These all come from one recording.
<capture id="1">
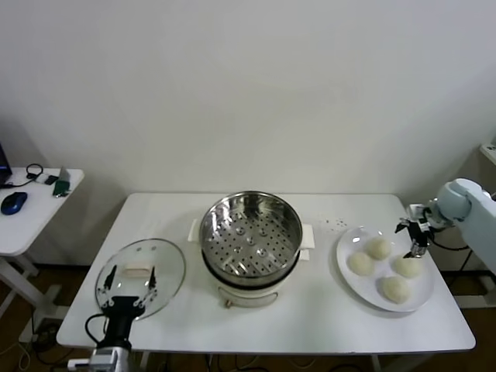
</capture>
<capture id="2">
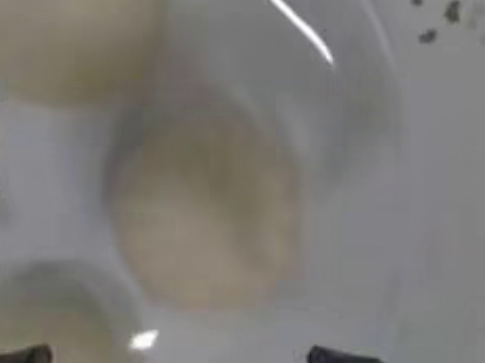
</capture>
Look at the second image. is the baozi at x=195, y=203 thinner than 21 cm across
yes

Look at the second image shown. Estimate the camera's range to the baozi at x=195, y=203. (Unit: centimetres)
Roughly 30.6 cm from the viewpoint.

